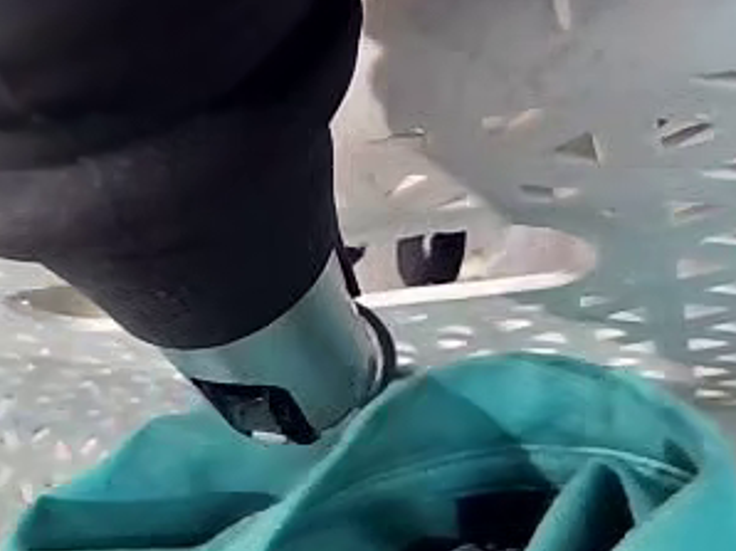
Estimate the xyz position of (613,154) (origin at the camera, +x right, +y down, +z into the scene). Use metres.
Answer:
(0.032, -0.016, 0.099)

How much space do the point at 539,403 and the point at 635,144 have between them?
0.158 ft

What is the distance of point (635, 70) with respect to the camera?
85 mm

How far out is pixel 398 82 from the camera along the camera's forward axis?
9.2cm

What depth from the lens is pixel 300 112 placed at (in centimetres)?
6.0

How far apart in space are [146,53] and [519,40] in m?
0.048

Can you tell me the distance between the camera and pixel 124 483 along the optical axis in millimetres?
137

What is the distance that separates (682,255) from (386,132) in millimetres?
65

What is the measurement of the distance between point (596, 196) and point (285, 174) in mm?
66

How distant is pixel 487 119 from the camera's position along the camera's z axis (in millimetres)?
95

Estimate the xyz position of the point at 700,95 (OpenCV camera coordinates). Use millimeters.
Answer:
(38, -21, 87)

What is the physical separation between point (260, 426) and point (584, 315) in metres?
0.088

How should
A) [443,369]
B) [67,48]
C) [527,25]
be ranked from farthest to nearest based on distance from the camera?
1. [443,369]
2. [527,25]
3. [67,48]

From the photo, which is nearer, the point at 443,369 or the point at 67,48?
the point at 67,48

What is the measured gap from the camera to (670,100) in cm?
8.8

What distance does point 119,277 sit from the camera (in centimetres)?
6.4

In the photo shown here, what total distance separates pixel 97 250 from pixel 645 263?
0.344ft

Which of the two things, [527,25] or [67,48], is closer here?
[67,48]

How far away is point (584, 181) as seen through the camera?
10.8cm

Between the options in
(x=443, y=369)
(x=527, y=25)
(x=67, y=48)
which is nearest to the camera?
(x=67, y=48)

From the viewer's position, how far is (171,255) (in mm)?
62

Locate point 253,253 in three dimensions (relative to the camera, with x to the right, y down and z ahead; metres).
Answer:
(-0.010, -0.002, 0.066)

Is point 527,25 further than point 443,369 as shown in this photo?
No
